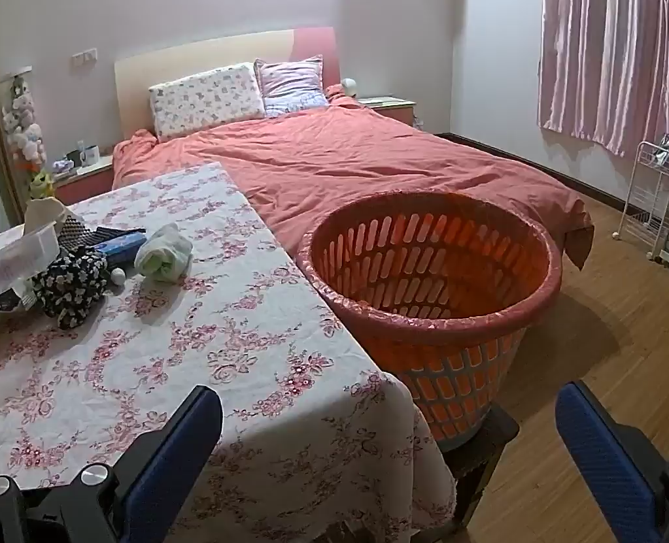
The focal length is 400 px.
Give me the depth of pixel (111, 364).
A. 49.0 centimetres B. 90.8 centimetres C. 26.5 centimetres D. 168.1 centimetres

C.

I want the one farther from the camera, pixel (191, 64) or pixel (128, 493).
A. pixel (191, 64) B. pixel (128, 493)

A.

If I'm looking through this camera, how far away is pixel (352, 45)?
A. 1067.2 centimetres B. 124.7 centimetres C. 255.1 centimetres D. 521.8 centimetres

C.

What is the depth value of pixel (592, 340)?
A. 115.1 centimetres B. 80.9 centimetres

A.

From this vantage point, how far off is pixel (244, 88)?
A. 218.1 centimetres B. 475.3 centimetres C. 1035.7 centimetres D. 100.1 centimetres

A.

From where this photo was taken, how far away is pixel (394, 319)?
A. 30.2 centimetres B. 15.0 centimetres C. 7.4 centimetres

A.

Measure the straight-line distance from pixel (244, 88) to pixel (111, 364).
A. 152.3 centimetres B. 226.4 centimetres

B.

